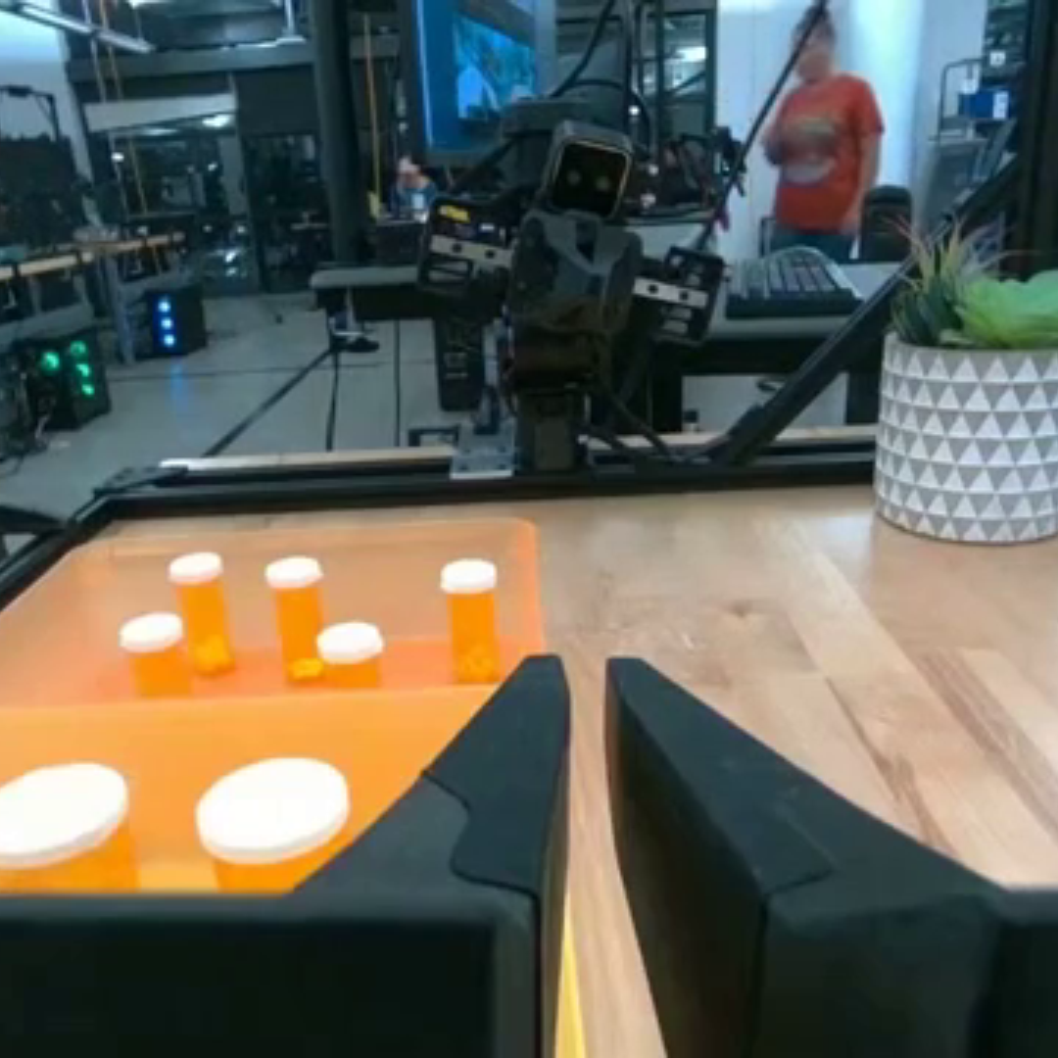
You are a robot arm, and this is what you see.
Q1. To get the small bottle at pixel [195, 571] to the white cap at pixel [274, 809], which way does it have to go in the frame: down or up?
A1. down

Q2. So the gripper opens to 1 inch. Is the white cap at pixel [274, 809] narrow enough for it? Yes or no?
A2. no

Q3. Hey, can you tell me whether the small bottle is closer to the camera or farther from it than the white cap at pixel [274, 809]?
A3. farther

